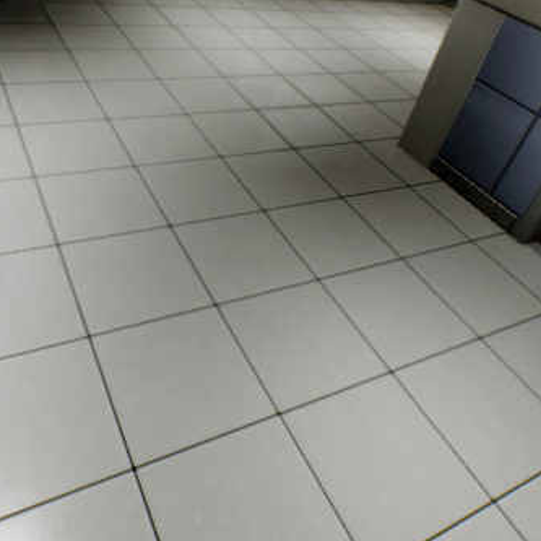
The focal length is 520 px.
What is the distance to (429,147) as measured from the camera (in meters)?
3.24

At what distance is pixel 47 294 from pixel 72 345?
0.26m

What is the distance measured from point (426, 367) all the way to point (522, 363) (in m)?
0.44

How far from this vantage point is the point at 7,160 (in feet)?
7.93

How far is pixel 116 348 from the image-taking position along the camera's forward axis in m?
1.82

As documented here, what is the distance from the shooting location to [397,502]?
5.52ft

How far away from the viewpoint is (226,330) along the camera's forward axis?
1.99 meters

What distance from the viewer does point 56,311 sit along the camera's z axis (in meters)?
1.86

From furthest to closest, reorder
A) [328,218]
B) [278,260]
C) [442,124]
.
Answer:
1. [442,124]
2. [328,218]
3. [278,260]

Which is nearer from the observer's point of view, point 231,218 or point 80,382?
point 80,382

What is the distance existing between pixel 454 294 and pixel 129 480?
64.1 inches

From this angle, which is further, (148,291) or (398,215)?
(398,215)

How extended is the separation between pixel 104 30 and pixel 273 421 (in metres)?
3.44

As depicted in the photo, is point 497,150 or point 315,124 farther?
point 315,124

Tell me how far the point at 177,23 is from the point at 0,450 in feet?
12.7

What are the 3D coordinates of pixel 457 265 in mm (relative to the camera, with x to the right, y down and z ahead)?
(901, -38, 2631)

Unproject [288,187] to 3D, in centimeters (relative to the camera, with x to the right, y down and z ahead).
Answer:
(9, -46, 280)

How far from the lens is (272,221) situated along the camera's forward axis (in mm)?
2547

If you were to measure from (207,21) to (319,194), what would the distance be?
2616mm

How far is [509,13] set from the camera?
8.55 ft

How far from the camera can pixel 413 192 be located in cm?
306

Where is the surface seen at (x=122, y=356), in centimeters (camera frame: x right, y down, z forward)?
(-52, 29, 180)

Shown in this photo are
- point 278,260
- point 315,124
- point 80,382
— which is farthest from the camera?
point 315,124
